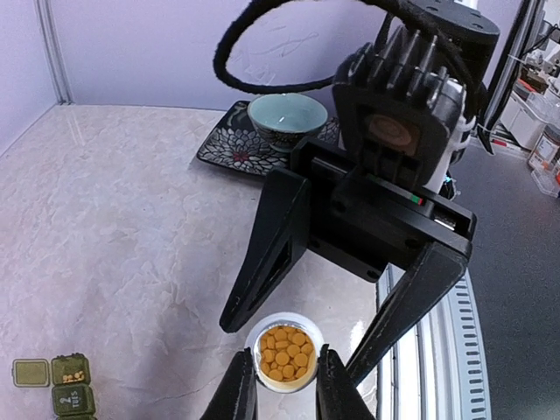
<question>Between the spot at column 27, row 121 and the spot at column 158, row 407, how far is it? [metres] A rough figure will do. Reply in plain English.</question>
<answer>Around 0.69 metres, point to point.</answer>
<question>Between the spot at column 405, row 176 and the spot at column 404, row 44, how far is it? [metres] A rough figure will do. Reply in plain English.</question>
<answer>Around 0.05 metres, point to point.</answer>
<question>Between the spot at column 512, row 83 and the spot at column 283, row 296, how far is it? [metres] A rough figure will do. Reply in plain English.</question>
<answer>Around 0.60 metres, point to point.</answer>
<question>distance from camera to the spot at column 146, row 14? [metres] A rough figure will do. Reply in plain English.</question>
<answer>It's roughly 0.50 metres from the lens.</answer>
